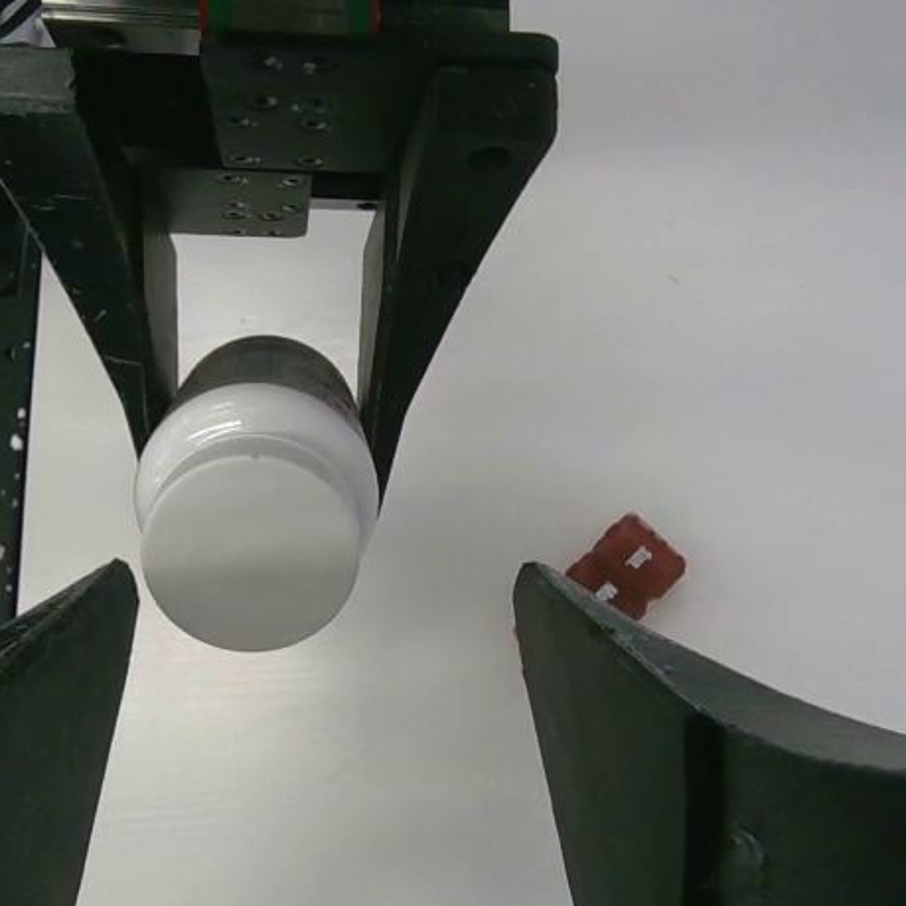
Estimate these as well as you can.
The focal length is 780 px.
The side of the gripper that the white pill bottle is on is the left.
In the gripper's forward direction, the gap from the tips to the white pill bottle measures 0.2 in.
